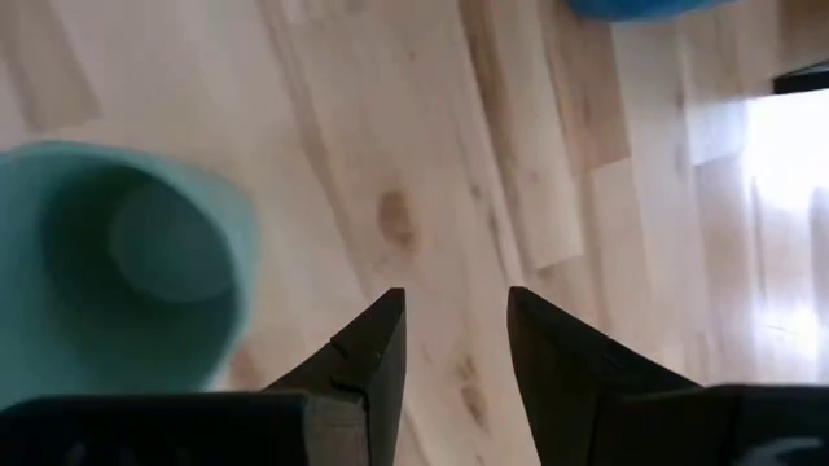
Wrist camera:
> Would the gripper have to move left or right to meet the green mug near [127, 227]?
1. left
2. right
1.
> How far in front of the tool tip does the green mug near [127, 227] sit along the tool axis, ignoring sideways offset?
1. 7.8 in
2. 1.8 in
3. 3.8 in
3.
